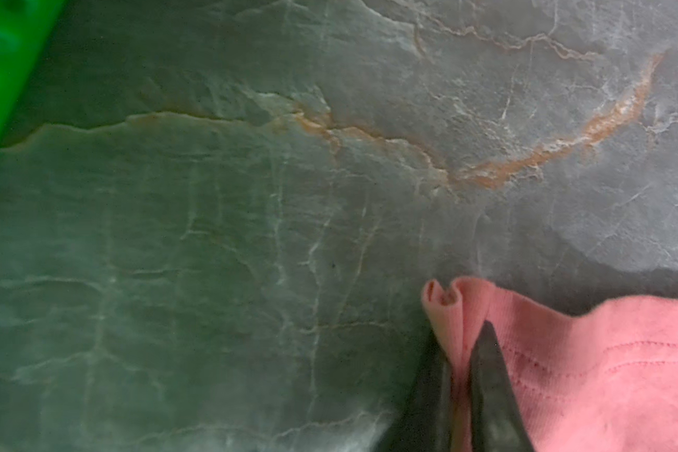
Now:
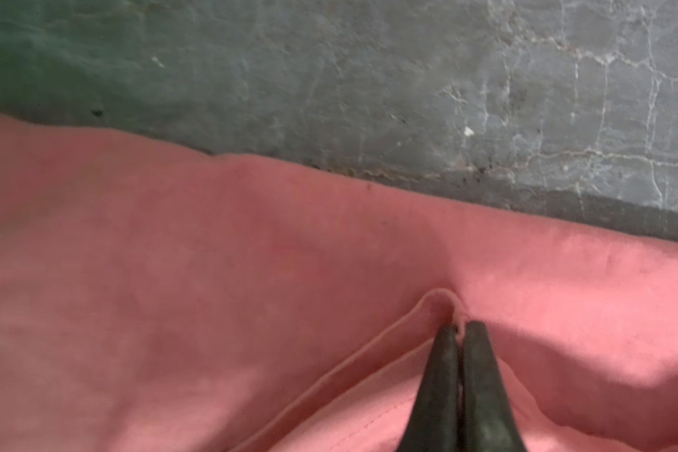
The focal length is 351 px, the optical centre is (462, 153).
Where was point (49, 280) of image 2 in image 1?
out of view
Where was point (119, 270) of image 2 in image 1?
out of view
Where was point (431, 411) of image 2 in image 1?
on the gripper
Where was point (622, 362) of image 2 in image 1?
out of view
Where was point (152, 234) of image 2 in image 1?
out of view
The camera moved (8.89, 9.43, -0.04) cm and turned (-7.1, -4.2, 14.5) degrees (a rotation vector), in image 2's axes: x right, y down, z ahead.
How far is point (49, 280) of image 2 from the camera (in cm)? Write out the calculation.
In image 1: out of view, so can't triangulate
Depth by eye ≈ 8.9 cm
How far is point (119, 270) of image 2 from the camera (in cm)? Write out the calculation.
In image 1: out of view, so can't triangulate
Depth by eye ≈ 9.3 cm
